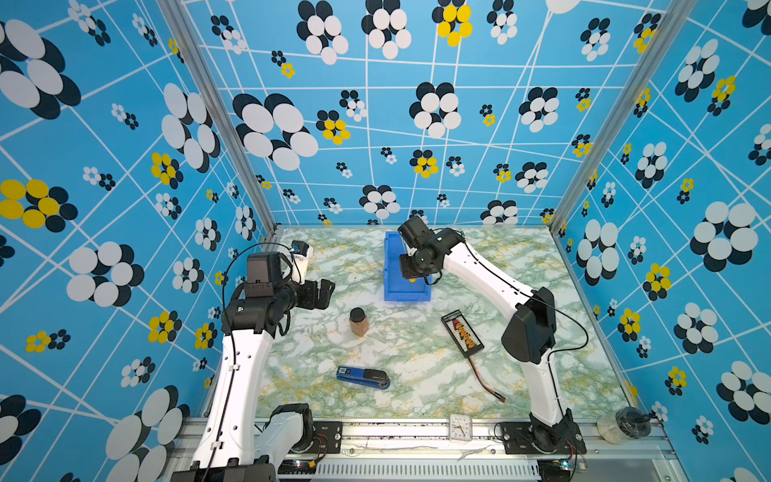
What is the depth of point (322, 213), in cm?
122.0
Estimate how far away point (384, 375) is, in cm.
80.1
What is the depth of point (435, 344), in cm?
91.1
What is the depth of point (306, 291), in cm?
64.9
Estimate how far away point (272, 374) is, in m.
0.854
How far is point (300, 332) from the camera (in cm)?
93.8
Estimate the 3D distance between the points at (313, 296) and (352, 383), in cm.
34.3
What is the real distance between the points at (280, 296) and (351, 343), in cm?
40.2
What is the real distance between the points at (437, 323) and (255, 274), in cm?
60.7
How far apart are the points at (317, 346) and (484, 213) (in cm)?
81.6
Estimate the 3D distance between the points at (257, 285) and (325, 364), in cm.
44.1
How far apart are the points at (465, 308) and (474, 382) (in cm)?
23.8
